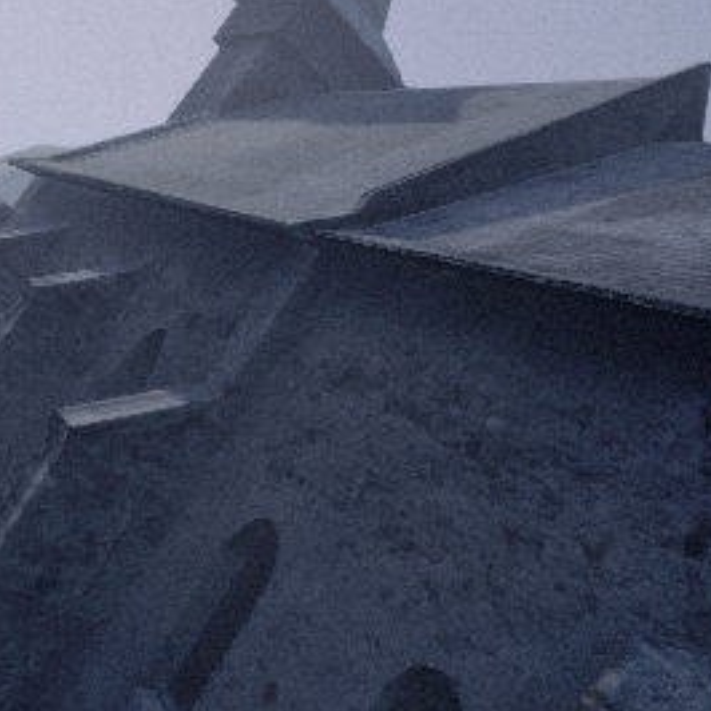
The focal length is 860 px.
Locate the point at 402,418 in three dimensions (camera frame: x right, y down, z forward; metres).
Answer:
(0.48, 0.59, 8.26)

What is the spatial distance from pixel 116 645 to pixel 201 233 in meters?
5.91

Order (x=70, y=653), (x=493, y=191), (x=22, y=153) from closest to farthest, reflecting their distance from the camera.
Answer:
(x=70, y=653) → (x=493, y=191) → (x=22, y=153)

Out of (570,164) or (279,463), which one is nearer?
(279,463)

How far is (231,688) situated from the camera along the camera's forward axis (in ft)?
26.2

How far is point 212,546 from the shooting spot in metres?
9.29

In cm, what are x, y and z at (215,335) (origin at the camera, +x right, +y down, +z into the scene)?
(-173, -27, 1087)

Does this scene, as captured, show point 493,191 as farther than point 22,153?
No

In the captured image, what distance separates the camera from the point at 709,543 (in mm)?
5577

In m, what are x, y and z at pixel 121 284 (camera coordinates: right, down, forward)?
(-3.59, -1.12, 13.52)

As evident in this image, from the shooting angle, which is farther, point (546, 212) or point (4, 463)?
point (4, 463)

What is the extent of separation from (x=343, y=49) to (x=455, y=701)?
2053cm

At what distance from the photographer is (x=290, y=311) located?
10.2m

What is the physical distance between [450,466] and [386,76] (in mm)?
19264

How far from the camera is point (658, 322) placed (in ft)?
22.1

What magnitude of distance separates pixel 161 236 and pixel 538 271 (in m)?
7.87

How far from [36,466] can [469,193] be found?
628 cm

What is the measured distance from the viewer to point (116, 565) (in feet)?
32.0

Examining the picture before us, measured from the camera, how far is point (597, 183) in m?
11.0

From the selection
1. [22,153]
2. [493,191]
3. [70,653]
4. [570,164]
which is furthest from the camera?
[22,153]

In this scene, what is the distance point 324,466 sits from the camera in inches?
342

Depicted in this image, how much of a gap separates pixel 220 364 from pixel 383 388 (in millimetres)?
2577

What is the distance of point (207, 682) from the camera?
8564 millimetres
